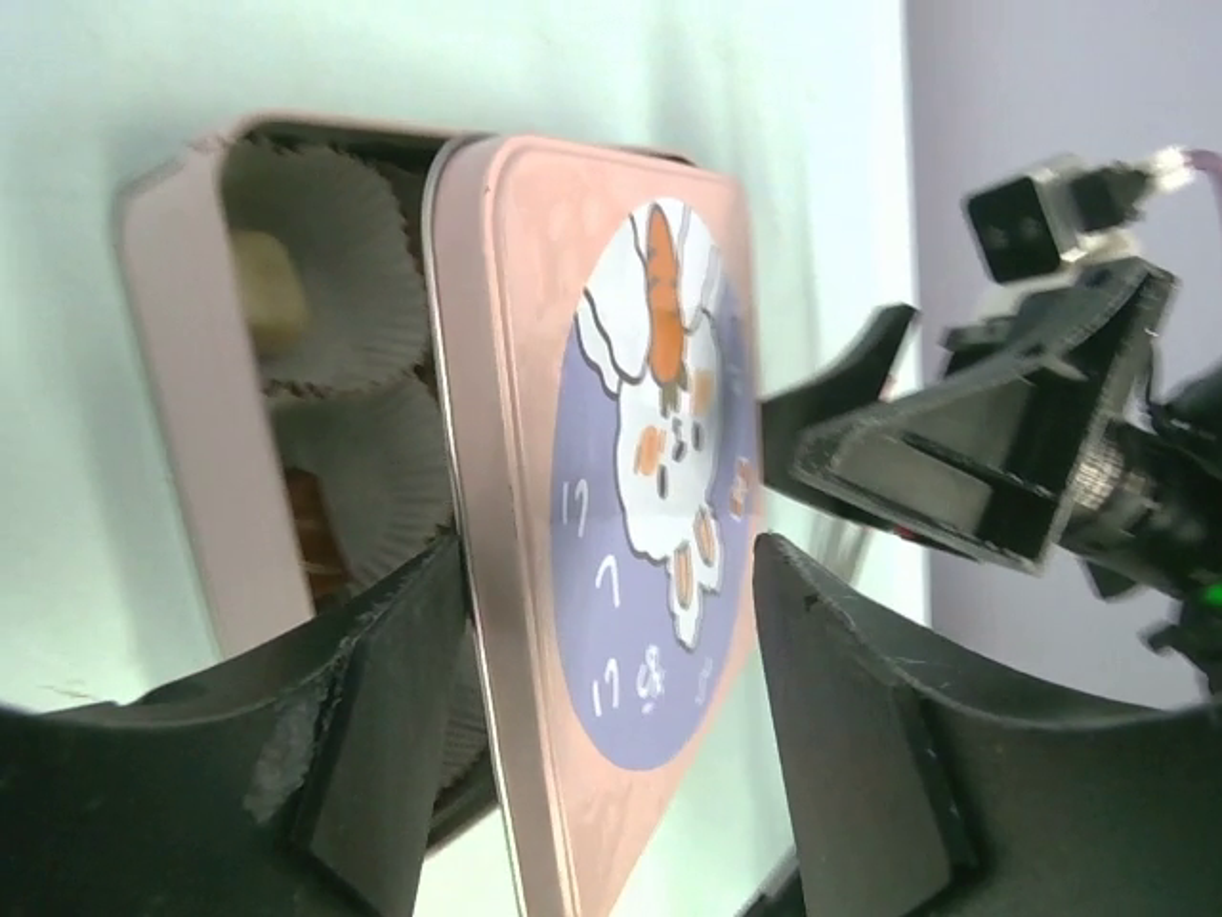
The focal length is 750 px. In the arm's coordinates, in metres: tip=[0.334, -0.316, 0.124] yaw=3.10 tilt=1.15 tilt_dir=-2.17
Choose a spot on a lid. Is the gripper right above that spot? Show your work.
Lid: at (587, 268)
Going straight down, the gripper lands at: (570, 549)
Error right in the picture ≈ 0.005 m
Error up in the picture ≈ 0.059 m
Picture right, in the arm's axes = (cos(yaw), sin(yaw)) = (cos(3.10), sin(3.10)) = (-0.999, 0.042)
Picture up, in the arm's axes = (-sin(yaw), cos(yaw)) = (-0.042, -0.999)
Move = error right · picture right + error up · picture up = 0.005 · (-0.999, 0.042) + 0.059 · (-0.042, -0.999) = (-0.007, -0.059) m
New position = tip + move = (0.334, -0.316) + (-0.007, -0.059) = (0.327, -0.375) m
Distance to move = √((-0.007)² + (-0.059)²) = 0.059 m
Lined up (within 0.02 m)? 0.059 ≥ 0.02, so no
